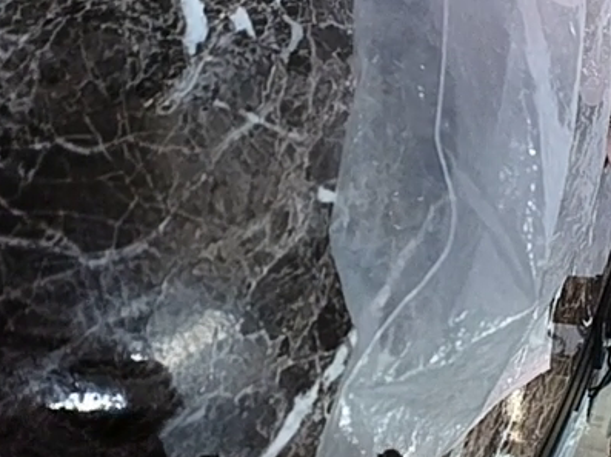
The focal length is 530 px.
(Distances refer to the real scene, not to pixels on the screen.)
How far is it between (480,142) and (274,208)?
119mm

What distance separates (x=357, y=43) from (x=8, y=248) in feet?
0.35

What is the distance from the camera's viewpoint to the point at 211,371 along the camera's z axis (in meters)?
0.11

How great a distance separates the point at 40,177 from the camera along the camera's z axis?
0.252ft

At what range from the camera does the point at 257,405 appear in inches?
4.65

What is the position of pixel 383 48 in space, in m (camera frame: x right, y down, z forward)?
(0.024, -0.054, 0.151)

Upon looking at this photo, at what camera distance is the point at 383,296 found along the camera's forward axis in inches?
6.19

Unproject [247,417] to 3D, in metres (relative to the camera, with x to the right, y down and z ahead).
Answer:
(-0.013, 0.043, 0.116)

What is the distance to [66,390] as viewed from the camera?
82 millimetres

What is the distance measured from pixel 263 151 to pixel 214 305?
0.04m

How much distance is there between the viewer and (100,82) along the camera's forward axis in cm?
8.4

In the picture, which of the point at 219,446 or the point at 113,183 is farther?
the point at 219,446

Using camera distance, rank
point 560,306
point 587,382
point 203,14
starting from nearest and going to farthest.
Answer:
point 203,14, point 560,306, point 587,382

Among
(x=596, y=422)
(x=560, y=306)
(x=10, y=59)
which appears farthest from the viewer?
(x=596, y=422)

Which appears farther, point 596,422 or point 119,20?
point 596,422

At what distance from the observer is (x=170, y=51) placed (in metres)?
0.09

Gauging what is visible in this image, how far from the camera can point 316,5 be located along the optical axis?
12.6cm

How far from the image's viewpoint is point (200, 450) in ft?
0.35

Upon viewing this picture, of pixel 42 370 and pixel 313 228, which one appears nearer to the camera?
pixel 42 370

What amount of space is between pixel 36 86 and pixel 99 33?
16 millimetres

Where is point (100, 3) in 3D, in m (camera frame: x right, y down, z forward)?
(-0.036, -0.039, 0.082)

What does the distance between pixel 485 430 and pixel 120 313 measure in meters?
0.21

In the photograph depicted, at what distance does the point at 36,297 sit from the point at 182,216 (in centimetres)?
3.3
